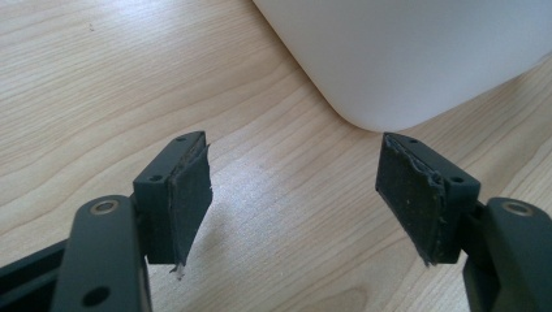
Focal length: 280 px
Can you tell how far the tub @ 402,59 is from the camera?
~11.5 centimeters
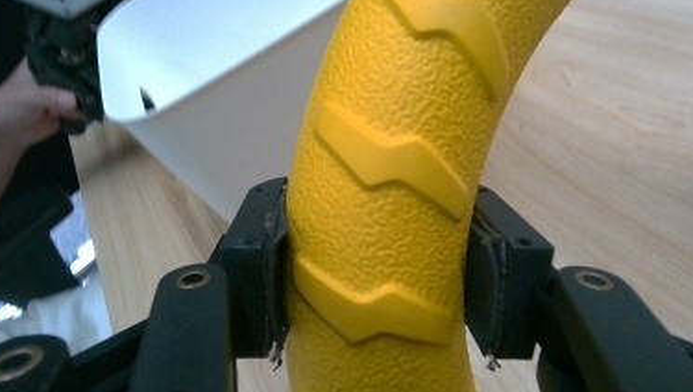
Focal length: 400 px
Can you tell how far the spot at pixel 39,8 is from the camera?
~32.1 centimeters
